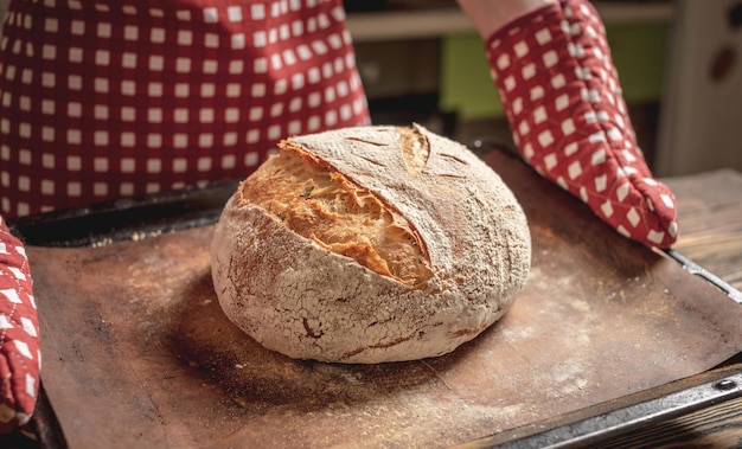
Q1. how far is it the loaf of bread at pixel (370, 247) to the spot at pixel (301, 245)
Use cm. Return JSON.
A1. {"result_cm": 4.7}

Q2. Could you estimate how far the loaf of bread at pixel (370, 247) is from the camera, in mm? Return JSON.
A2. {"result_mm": 806}

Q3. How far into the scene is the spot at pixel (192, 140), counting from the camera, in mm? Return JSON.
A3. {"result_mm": 976}

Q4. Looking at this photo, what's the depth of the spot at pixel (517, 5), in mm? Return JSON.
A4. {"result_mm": 974}

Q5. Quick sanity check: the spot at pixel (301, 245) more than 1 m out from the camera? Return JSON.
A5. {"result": false}

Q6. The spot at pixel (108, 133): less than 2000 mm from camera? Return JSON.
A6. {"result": true}

